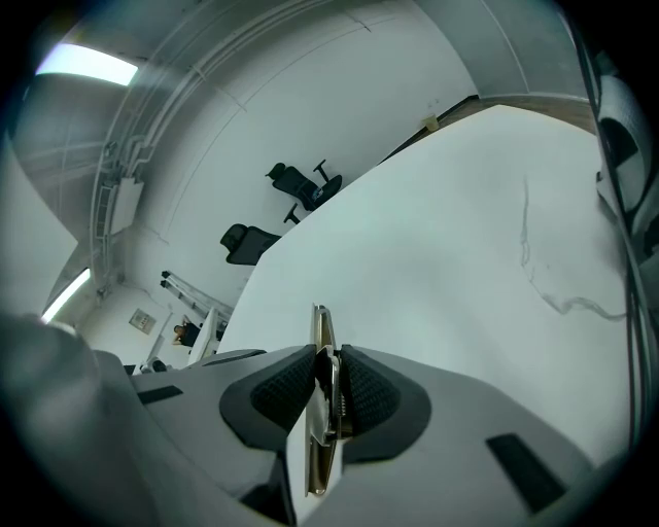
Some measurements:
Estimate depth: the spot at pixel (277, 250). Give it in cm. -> About 53.1 cm.
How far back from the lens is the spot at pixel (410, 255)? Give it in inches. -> The spot at pixel (410, 255) sits about 6.6 in away.
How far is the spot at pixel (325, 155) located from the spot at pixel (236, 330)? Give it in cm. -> That's roughly 238.0 cm.
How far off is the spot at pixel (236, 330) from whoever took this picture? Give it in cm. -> The spot at pixel (236, 330) sits about 39.5 cm away.
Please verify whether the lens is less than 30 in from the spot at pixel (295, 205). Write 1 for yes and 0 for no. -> 0
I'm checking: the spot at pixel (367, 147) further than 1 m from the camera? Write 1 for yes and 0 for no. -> 1
